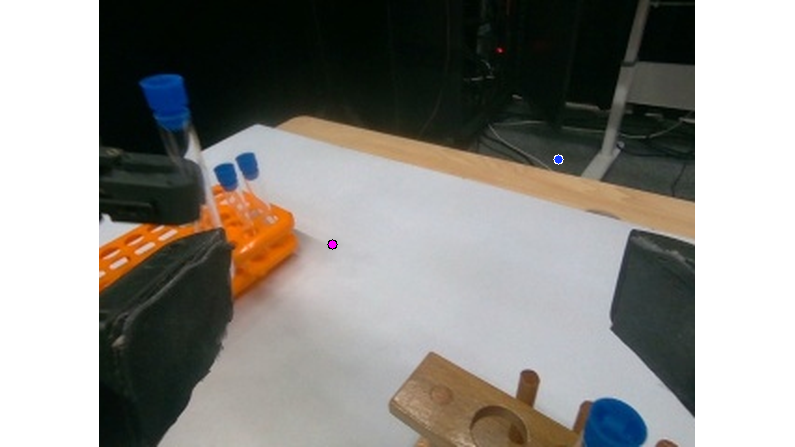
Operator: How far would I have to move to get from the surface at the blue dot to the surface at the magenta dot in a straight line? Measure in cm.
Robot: 155.7 centimeters
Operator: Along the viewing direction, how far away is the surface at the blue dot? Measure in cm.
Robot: 174.6 centimeters
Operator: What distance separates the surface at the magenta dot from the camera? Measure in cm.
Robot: 41.3 centimeters
